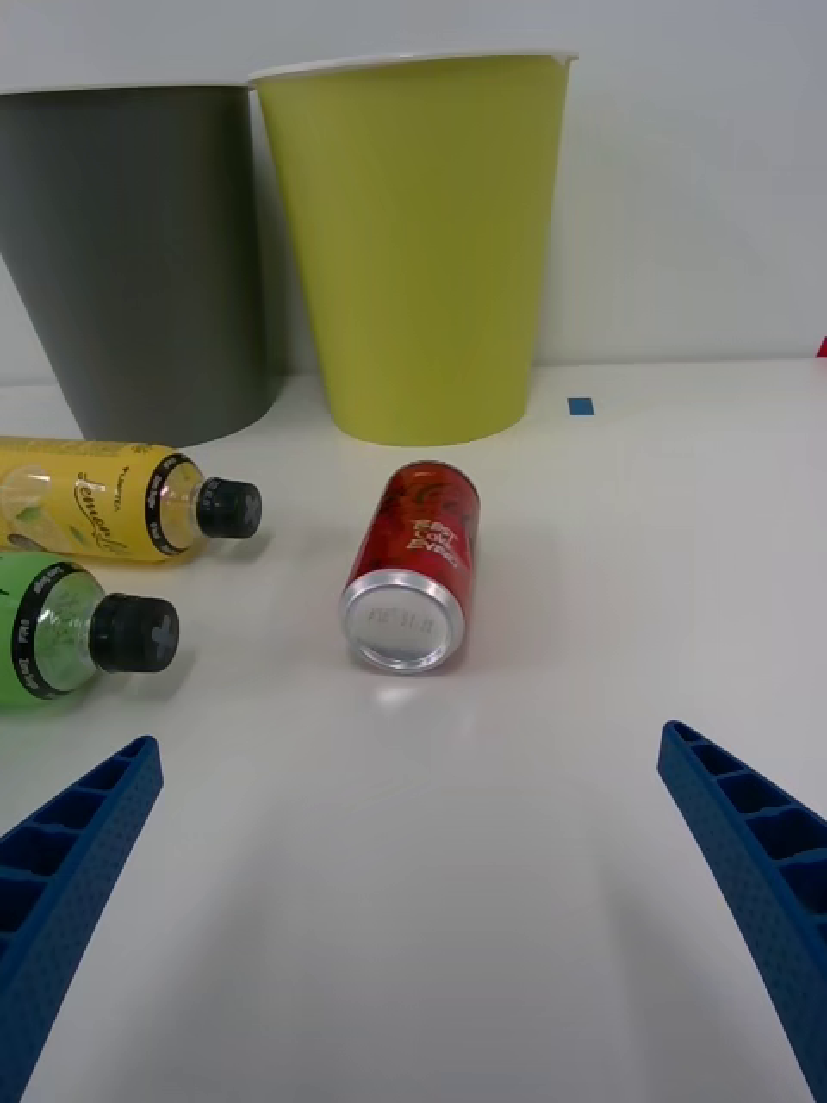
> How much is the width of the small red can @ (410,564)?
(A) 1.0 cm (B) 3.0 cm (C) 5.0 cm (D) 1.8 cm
(C) 5.0 cm
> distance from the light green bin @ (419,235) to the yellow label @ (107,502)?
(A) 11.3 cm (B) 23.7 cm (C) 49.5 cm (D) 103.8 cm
(B) 23.7 cm
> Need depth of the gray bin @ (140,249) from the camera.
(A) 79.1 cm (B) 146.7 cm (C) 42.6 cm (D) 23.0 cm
(C) 42.6 cm
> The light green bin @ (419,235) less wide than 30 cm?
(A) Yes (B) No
(A) Yes
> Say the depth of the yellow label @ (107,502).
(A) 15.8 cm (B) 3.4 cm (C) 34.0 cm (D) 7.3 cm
(C) 34.0 cm
